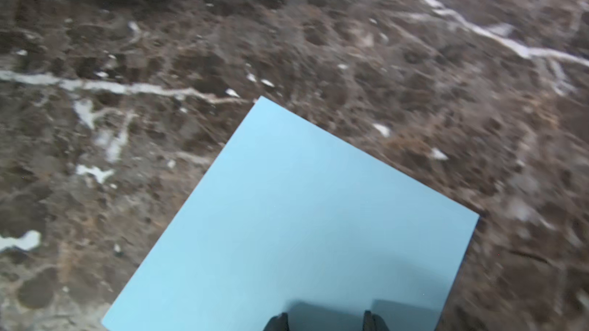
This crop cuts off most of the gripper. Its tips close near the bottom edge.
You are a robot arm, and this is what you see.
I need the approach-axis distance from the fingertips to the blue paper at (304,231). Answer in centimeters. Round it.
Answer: 3 cm
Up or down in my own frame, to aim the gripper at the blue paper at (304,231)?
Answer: up
